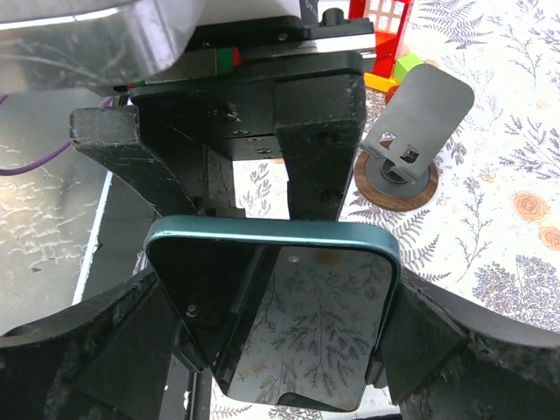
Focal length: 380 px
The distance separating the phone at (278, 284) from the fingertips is 40 mm.
